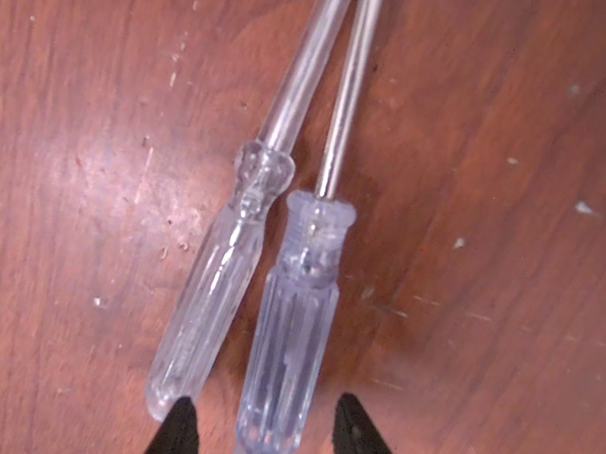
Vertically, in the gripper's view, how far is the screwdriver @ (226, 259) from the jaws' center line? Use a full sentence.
Measured in the wrist cam image, the screwdriver @ (226, 259)'s vertical distance from the end effector's aim line is 1.1 inches up.
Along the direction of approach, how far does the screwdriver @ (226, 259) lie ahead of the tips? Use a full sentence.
In the gripper's forward direction, the gap from the tips to the screwdriver @ (226, 259) measures 0.8 inches.
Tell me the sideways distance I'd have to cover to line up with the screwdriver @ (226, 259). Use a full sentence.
Compared with the fingertips, the screwdriver @ (226, 259) sits off to the side by 0.4 inches left.
